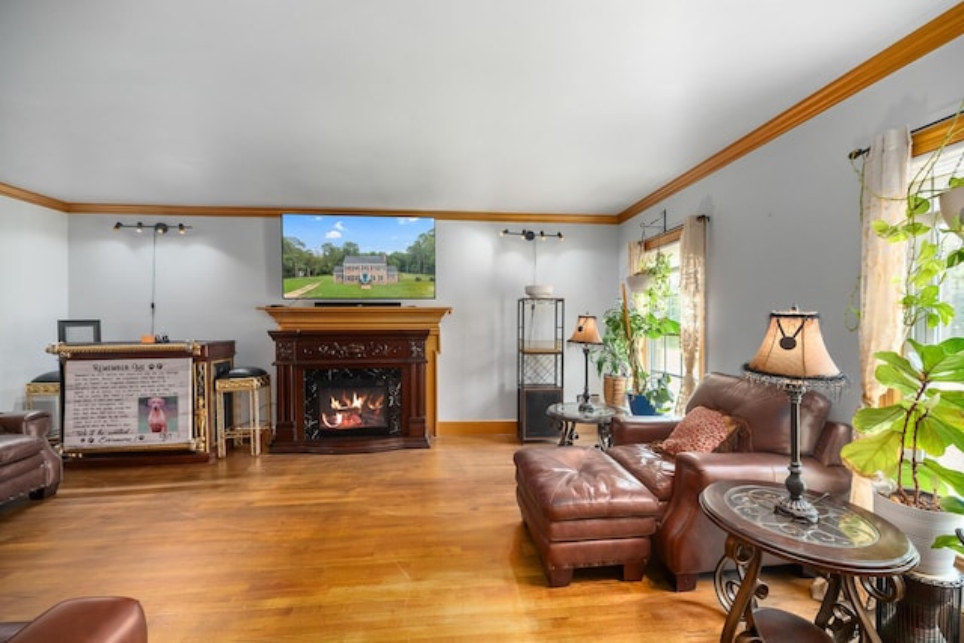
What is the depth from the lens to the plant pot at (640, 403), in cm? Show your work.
Edges: (629, 407), (655, 407)
True size across the line of sight: about 24.3 cm
Size in the image = 655 - 629 = 26 px
Focal length: about 430 px
Depth = focal length * true size / size in the image = 430 * 24.3 / 26 = 401.9 cm
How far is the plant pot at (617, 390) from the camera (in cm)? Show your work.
Edges: (615, 375), (615, 407)
True size across the line of sight: about 35.1 cm
Size in the image = 407 - 375 = 32 px
Depth = focal length * true size / size in the image = 430 * 35.1 / 32 = 471.7 cm
